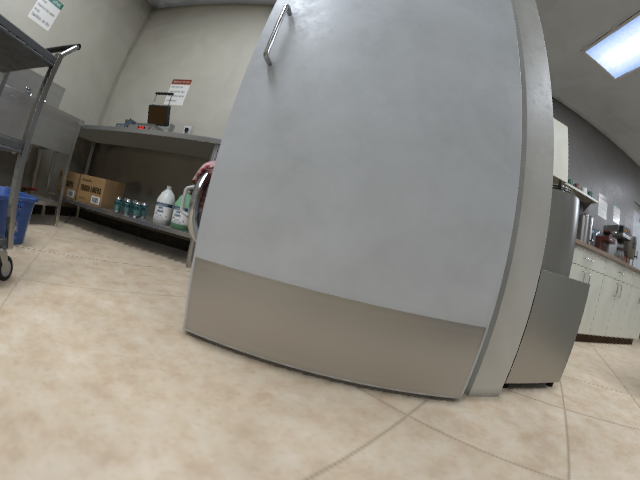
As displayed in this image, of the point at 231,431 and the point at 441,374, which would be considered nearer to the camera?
the point at 231,431

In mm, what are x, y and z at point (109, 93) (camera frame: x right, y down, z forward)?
(-2419, -1683, 2305)

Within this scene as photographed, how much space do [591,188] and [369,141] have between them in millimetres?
3649

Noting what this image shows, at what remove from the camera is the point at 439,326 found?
75.9 centimetres

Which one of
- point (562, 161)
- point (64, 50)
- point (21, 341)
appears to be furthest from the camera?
point (562, 161)

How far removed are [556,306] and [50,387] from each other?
1.60 meters

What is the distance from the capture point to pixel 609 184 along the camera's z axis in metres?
2.35

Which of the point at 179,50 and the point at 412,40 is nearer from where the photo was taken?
the point at 412,40

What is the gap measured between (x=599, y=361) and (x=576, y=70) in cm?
281.0

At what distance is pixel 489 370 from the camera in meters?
0.79

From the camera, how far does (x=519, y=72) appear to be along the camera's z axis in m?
0.72

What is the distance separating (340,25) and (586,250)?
2690 millimetres

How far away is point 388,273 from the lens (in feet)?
2.55

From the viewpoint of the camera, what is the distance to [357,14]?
2.577 ft

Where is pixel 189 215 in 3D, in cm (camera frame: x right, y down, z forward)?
(-65.2, -12.2, 130.7)

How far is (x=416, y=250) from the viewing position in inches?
30.29

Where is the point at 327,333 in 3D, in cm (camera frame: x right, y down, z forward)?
(2.2, 27.2, 79.3)

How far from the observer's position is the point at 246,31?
2.32 m

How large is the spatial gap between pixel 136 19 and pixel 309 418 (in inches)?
159.67

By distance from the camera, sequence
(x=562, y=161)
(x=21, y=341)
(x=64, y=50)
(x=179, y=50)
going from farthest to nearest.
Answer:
(x=179, y=50), (x=562, y=161), (x=64, y=50), (x=21, y=341)

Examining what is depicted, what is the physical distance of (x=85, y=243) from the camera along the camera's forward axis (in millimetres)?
1486

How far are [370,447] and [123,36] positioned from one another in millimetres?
3998

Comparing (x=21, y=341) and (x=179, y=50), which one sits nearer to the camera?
(x=21, y=341)
